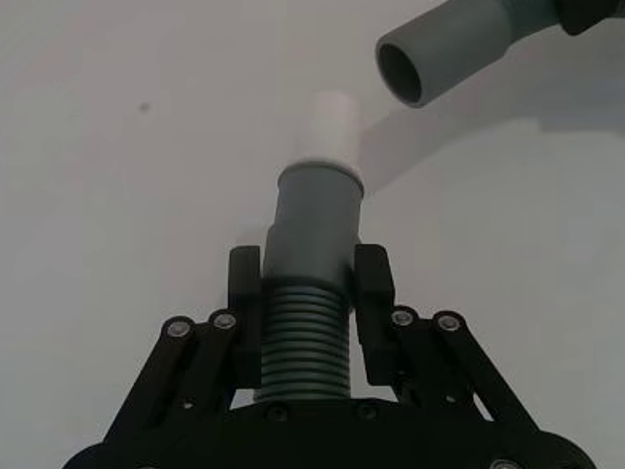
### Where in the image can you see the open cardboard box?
No open cardboard box in view, so I can't say.

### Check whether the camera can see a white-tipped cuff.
yes

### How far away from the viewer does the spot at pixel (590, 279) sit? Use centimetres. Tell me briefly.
The spot at pixel (590, 279) sits 19.2 cm from the camera.

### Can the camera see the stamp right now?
no

